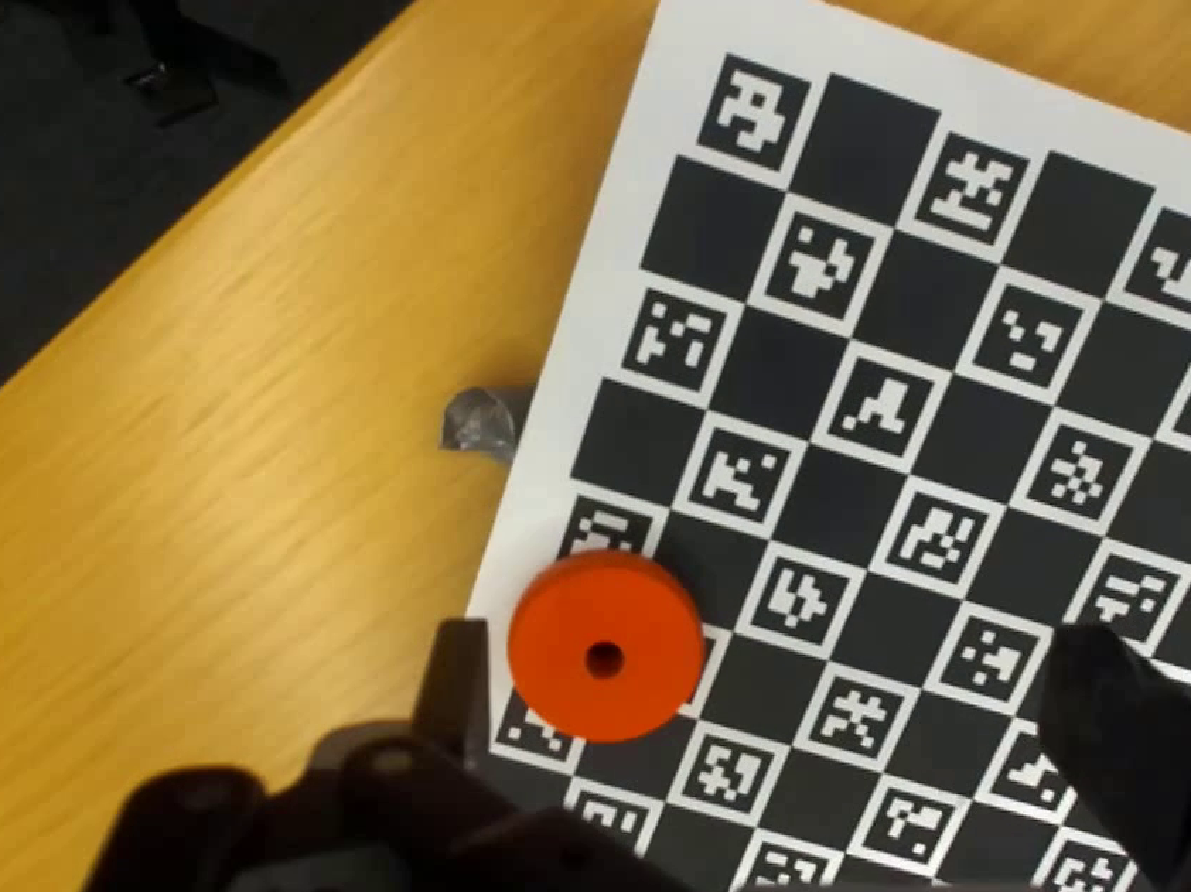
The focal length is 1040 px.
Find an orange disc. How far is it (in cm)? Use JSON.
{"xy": [604, 634], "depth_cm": 19.3}
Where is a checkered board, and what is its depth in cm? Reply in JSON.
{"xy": [1013, 372], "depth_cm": 18.8}
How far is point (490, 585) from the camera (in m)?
0.201
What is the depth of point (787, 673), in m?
0.206
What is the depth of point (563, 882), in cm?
8.8
